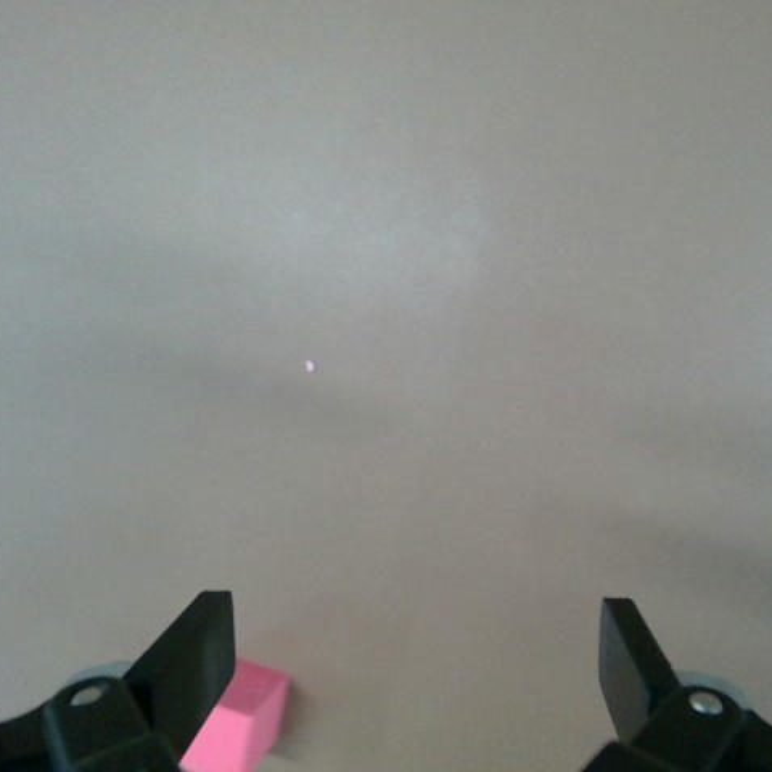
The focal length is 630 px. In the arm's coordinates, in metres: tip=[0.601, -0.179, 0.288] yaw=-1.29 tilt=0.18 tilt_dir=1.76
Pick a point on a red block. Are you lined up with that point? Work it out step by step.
Red block: pixel (243, 714)
Going straight down, the gripper lands at: (513, 449)
Offset right in the picture: about -0.193 m
Offset up in the picture: about -0.188 m
Picture right, in the arm's axes = (cos(yaw), sin(yaw)) = (cos(-1.29), sin(-1.29)) = (0.277, -0.961)
Picture up, in the arm's axes = (-sin(yaw), cos(yaw)) = (0.961, 0.277)
Move = offset right * picture right + offset up * picture up = -0.193 * (0.277, -0.961) + (-0.188) * (0.961, 0.277) = (-0.234, 0.133) m
Target = tip + move = (0.601, -0.179) + (-0.234, 0.133) = (0.367, -0.046) m
Distance to move = sqrt((-0.234)^2 + 0.133^2) = 0.269 m
Lined up (within 0.02 m)? 0.269 >= 0.02, so no
